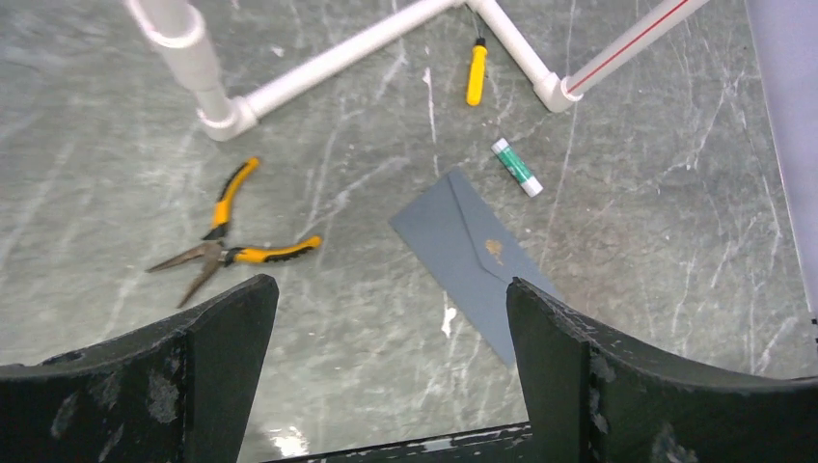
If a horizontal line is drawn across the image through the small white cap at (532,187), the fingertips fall below it.
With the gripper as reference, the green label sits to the right.
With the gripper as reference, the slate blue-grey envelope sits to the right.
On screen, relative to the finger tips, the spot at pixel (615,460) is lower.
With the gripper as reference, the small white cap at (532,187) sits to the right.
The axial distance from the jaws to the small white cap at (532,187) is 288 mm.
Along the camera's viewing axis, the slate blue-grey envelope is 492 mm out.
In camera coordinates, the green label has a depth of 511 mm.
